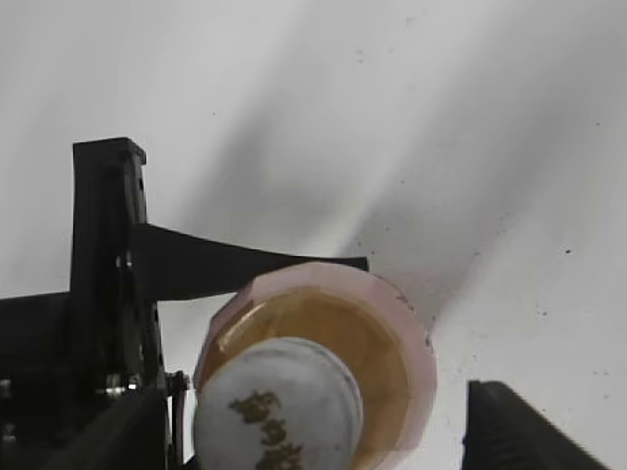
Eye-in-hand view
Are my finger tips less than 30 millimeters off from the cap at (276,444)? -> yes
